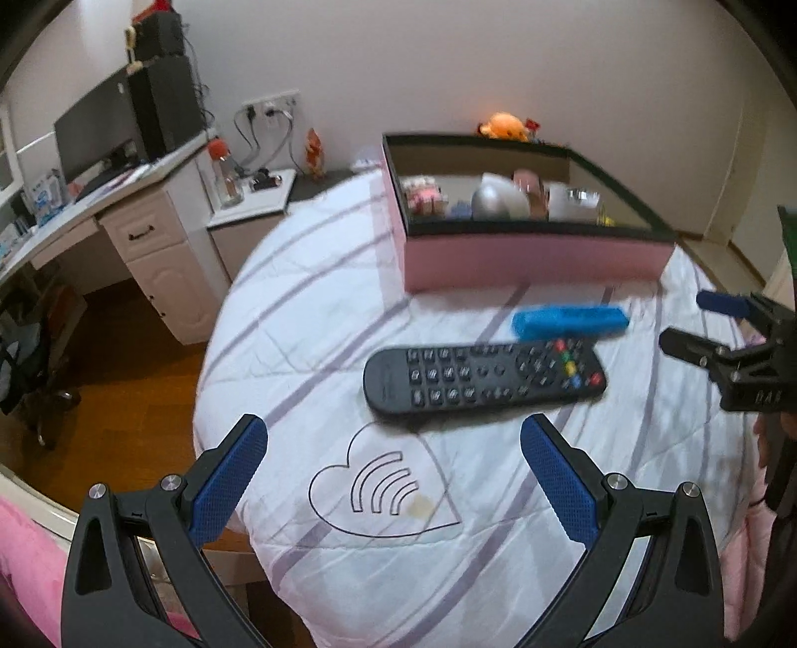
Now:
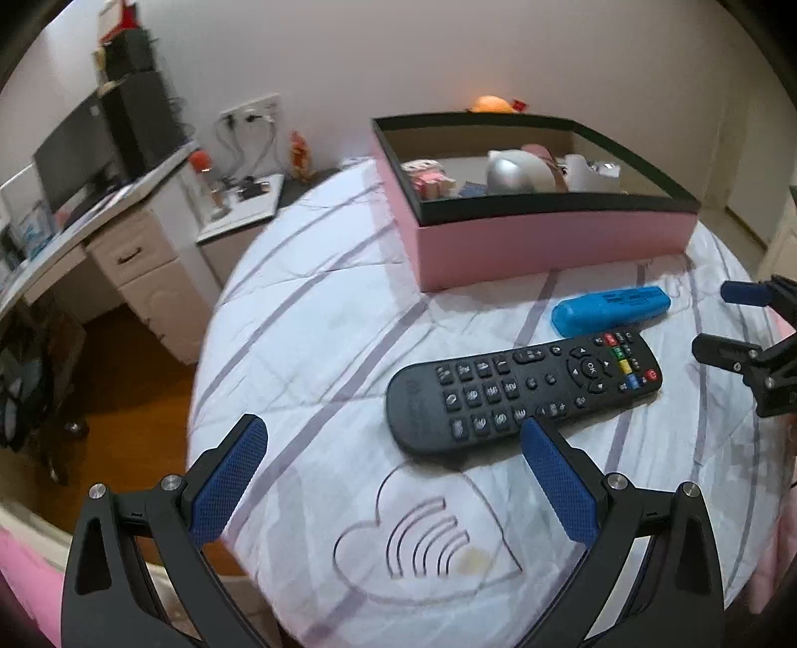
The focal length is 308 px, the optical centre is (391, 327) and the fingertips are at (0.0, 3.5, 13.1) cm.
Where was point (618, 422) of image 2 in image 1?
[558, 413]
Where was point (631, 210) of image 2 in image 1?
[600, 238]
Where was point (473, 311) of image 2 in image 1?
[445, 312]
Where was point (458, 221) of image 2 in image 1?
[439, 237]
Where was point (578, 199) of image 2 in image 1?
[547, 226]
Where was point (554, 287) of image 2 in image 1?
[520, 298]
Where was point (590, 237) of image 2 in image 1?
[558, 258]
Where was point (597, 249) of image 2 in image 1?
[566, 270]
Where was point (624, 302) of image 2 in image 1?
[580, 317]
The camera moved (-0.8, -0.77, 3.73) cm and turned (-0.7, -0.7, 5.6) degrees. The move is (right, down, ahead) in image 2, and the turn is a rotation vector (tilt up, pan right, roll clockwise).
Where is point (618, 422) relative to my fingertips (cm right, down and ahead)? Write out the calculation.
Same point in image 1: (558, 413)
Lens distortion: too large to triangulate
Estimated depth ≈ 11.2 cm
Right of the camera ≈ 10.8 cm
Down from the camera ≈ 4.5 cm
Offset = (right, down, depth) - fingertips = (10.8, 4.5, 11.2) - (0.0, 3.5, 13.1) = (10.8, 1.0, -1.9) cm
Between the fingers? no
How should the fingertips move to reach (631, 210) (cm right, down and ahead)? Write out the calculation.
Same point in image 1: (600, 238)
Lens distortion: too large to triangulate
Estimated depth ≈ 15.6 cm
Right of the camera ≈ 17.0 cm
Down from the camera ≈ -8.3 cm
Offset = (right, down, depth) - fingertips = (17.0, -8.3, 15.6) - (0.0, 3.5, 13.1) = (17.0, -11.8, 2.5) cm
Between the fingers? no
